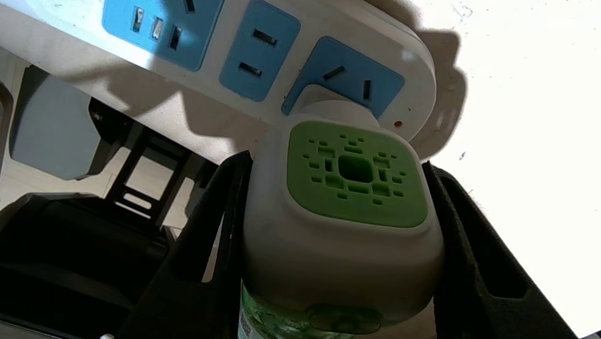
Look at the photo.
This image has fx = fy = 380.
Query: what depth is the power strip at column 217, row 36 at
[a] 14.2 cm
[b] 21.6 cm
Result: a
Query: what depth is point column 563, row 276 at
[a] 23.9 cm
[b] 51.2 cm
Result: a
Query: what depth is point column 468, row 173 at
[a] 19.3 cm
[b] 11.6 cm
Result: a
